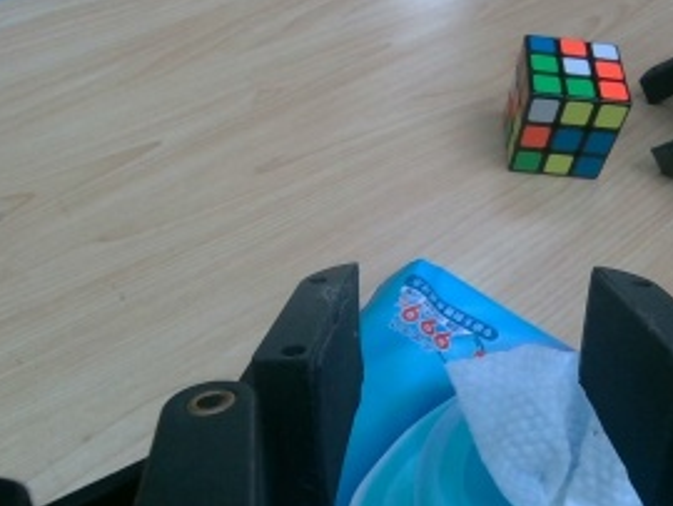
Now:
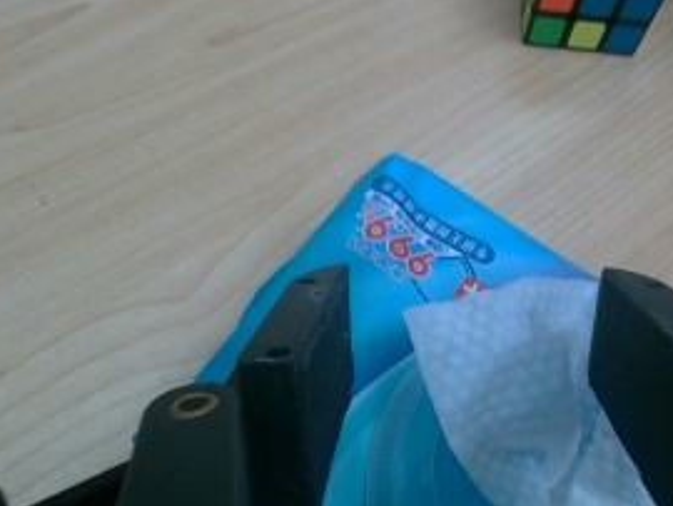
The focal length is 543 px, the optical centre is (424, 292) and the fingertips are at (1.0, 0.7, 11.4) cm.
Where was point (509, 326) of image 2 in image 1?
[519, 376]
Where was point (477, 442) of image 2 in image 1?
[499, 459]
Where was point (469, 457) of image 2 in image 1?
[494, 469]
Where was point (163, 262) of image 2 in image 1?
[221, 346]
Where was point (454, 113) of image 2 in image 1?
[456, 225]
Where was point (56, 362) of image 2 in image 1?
[131, 429]
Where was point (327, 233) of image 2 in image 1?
[372, 316]
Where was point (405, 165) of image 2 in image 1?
[428, 267]
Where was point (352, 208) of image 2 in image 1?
[390, 298]
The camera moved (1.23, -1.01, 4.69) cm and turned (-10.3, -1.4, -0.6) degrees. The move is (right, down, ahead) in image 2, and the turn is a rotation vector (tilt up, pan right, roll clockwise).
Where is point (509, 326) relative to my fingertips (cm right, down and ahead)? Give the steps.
Match in image 1: (519, 376)
Lens distortion: small
Without the rotation = (519, 376) rotated by (10.3, 1.4, 0.6) degrees = (531, 279)
Parallax in y = 279 - 326 = -47 px
Pixels from centre = 279 - 292 = -13 px
Depth = (focal length * move down - pixels from centre * move ahead) / parallax = (543 * (-1.01) - (-13) * 4.69) / (-47) = (-548.43 - (-60.97)) / (-47) = -487.46 / (-47) = 10.4 cm
Right of the camera = (x - centre x) * depth / focal length = (509 - 424) * 10.4 / 543 = 1.6 cm
Down from the camera = (y - centre y) * depth / focal length = (326 - 292) * 10.4 / 543 = 0.7 cm
From the fingertips = (right, down, depth) - fingertips = (1.6, 0.7, 10.4) - (1.0, 0.7, 11.4) = (0.6, 0.0, -1.0) cm
Between the fingers? yes
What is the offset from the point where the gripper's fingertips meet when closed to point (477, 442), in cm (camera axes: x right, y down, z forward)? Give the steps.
Match in image 1: (499, 459)
Lens distortion: small
Without the rotation = (499, 459) rotated by (10.3, 1.4, 0.6) degrees = (508, 358)
Parallax in y = 358 - 442 = -84 px
Pixels from centre = 358 - 292 = 66 px
Depth = (focal length * move down - pixels from centre * move ahead) / parallax = (543 * (-1.01) - 66 * 4.69) / (-84) = (-548.43 - 309.54) / (-84) = -857.97 / (-84) = 10.2 cm
Right of the camera = (x - centre x) * depth / focal length = (477 - 424) * 10.2 / 543 = 1.0 cm
Down from the camera = (y - centre y) * depth / focal length = (442 - 292) * 10.2 / 543 = 2.8 cm
From the fingertips = (right, down, depth) - fingertips = (1.0, 2.8, 10.2) - (1.0, 0.7, 11.4) = (0.0, 2.1, -1.2) cm
Between the fingers? maybe
